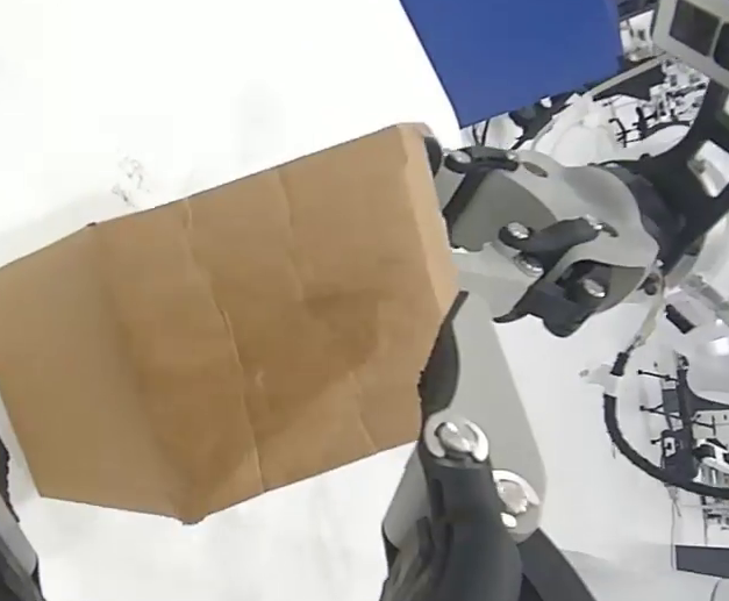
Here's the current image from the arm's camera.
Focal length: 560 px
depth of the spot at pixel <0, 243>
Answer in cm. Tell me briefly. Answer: The camera sees the spot at pixel <0, 243> at a depth of 17.4 centimeters.
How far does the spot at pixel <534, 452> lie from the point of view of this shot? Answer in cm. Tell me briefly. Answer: The distance from the camera to the spot at pixel <534, 452> is 9.7 centimeters.
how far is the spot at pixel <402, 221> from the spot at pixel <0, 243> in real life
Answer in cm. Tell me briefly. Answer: distance from the spot at pixel <0, 243> to the spot at pixel <402, 221> is roughly 13.9 centimeters
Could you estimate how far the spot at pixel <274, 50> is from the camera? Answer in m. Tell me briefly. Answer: Looking through the camera, the spot at pixel <274, 50> is about 0.351 meters away.
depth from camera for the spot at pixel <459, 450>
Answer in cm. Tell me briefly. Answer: The spot at pixel <459, 450> appears at a camera distance of 8.9 centimeters.
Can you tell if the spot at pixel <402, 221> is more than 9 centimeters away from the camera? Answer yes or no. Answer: yes
